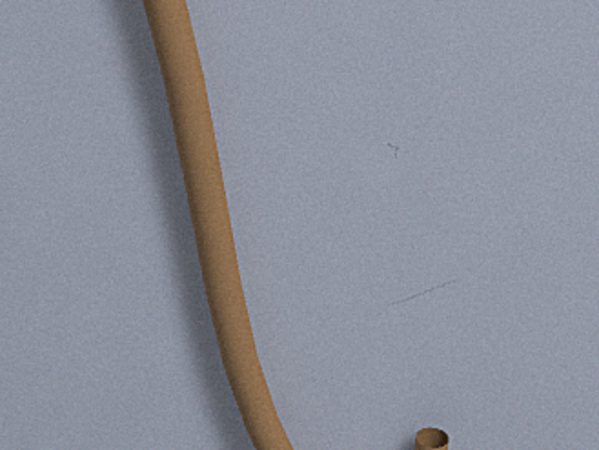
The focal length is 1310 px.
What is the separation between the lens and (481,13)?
19.9 cm

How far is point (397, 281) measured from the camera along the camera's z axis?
22.2 cm

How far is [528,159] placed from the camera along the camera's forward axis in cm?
21.1

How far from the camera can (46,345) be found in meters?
0.228

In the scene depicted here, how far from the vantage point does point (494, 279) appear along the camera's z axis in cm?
22.1
